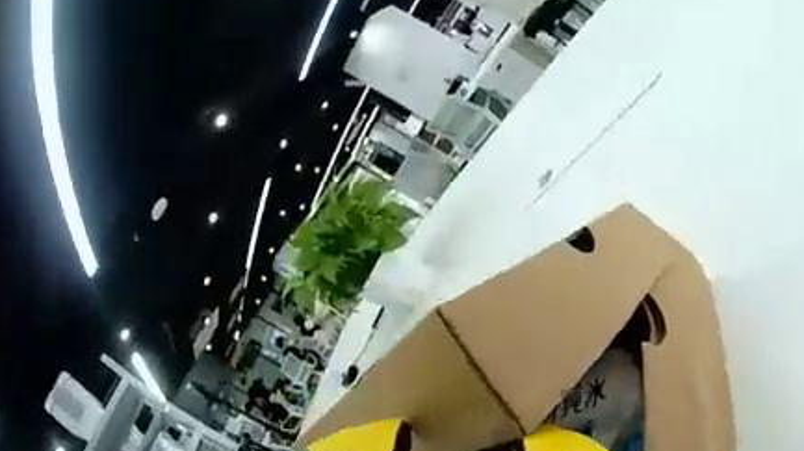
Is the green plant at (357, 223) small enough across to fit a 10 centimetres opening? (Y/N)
N
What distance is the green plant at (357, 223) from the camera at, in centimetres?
Approx. 84.8 centimetres
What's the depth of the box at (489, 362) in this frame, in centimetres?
Approx. 9.9 centimetres
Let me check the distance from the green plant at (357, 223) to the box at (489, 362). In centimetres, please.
Approx. 78.1 centimetres
